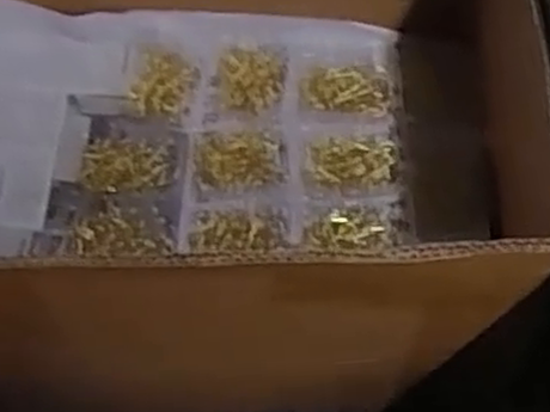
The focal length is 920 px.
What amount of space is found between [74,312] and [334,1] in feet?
1.19

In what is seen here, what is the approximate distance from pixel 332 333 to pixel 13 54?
1.269 ft

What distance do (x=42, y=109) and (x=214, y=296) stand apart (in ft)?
1.01

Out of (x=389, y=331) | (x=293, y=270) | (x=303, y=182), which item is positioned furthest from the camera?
(x=303, y=182)

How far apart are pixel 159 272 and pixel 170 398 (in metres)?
0.21

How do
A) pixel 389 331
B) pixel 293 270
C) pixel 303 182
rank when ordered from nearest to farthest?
pixel 293 270 < pixel 389 331 < pixel 303 182

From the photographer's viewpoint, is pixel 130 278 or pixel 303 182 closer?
pixel 130 278

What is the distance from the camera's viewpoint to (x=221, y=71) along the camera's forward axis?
76.1cm

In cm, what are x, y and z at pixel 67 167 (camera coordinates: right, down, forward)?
(-15.4, -2.9, 72.5)

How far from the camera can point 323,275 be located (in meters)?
0.47

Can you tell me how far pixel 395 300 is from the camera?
49.0 cm

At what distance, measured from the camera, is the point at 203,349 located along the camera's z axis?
0.56 metres

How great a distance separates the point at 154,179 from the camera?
71.3 cm

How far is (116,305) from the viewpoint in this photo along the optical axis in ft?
1.64

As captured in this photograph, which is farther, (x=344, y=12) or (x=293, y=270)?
(x=344, y=12)

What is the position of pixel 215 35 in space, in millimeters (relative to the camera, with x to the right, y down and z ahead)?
(-47, -140, 771)

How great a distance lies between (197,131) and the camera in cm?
73.5

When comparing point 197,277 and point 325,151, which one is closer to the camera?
point 197,277

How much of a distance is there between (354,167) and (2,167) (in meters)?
0.26

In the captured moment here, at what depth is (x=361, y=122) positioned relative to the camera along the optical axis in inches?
28.61

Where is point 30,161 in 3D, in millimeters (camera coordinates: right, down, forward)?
(-180, -33, 721)

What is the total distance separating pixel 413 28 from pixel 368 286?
13.92 inches

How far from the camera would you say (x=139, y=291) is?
0.49m
